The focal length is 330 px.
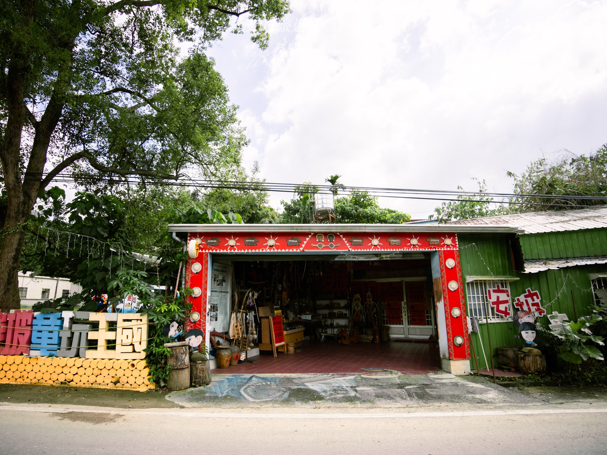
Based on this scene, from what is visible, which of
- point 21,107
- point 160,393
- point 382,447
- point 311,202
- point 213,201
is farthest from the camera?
point 311,202

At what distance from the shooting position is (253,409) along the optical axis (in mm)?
5188

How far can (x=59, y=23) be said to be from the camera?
7.13m

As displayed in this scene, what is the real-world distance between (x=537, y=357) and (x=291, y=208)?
51.4ft

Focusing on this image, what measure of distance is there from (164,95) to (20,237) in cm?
483

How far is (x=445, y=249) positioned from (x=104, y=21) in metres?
10.4

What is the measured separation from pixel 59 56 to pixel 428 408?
982 centimetres

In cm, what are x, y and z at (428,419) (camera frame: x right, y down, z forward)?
(178, 276, 484)

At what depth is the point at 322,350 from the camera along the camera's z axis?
1056 cm

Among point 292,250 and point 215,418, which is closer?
point 215,418

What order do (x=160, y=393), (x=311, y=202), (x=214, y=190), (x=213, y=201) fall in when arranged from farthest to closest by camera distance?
(x=311, y=202), (x=213, y=201), (x=214, y=190), (x=160, y=393)

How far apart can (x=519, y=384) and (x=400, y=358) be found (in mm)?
2965

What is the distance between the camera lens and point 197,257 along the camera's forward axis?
7299mm

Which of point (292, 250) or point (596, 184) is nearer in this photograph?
point (292, 250)

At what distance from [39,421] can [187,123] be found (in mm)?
6903

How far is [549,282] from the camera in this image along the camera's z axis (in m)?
8.06

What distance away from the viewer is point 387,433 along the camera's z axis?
4269 mm

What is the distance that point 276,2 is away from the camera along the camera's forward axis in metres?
9.87

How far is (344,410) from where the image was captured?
5.18 m

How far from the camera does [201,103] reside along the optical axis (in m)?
9.09

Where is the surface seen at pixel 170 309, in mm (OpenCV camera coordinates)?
(-2752, 1689, 6593)

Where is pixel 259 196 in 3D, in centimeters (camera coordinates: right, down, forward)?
(-301, -208, 2162)

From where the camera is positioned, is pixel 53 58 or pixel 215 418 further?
pixel 53 58
